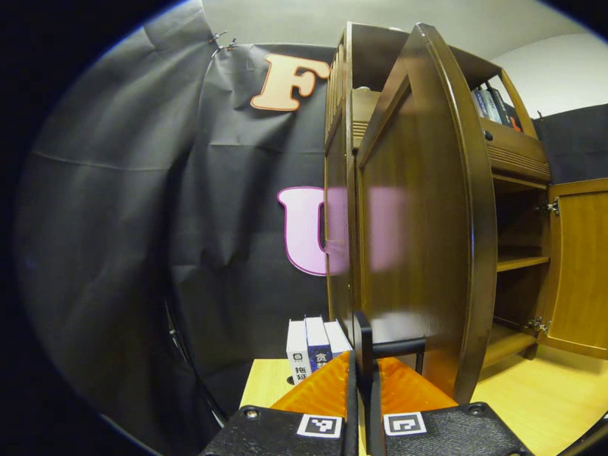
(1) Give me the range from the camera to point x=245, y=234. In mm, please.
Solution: approximately 656 mm
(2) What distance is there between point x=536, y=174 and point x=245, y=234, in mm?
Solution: approximately 791 mm
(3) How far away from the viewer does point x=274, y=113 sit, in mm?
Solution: approximately 684 mm
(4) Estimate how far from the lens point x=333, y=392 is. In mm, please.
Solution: approximately 79 mm
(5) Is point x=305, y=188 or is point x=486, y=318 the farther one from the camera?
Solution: point x=305, y=188
